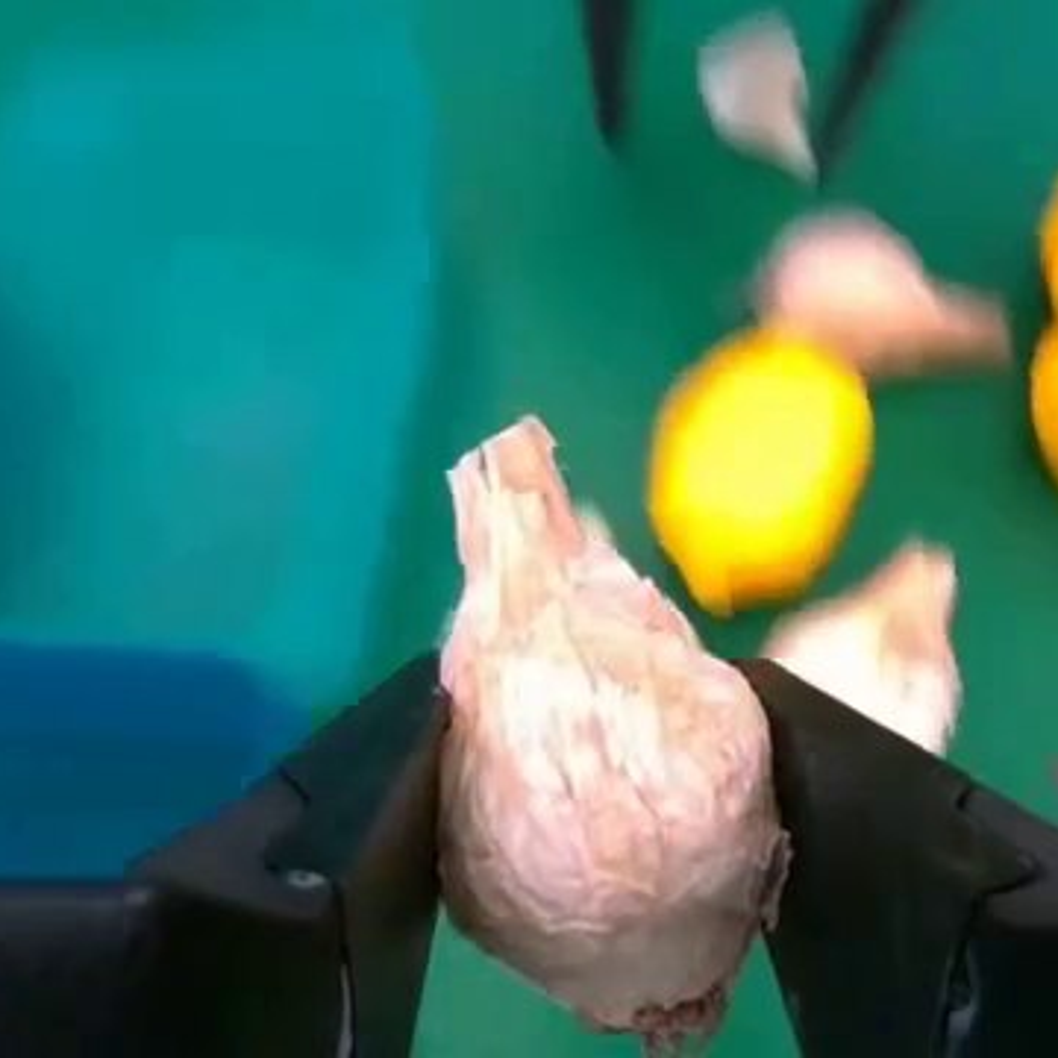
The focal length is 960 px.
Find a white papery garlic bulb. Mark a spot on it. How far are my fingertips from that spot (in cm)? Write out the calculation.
Where the fingertips would meet: at (596, 705), depth ≈ 11.0 cm
White papery garlic bulb: at (606, 780), depth ≈ 8.4 cm
Ahead = object depth - fingertip depth = 8.4 - 11.0 = -2.6 cm
Right of the fingertips ≈ -0.1 cm
Down from the fingertips ≈ 0.2 cm
Straight-line distance = √(ahead² + right² + down²) = √((-2.6)² + (-0.1)² + 0.2²) = 2.6 cm
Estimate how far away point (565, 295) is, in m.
0.29
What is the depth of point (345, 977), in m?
0.06
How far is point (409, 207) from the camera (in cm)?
31.7
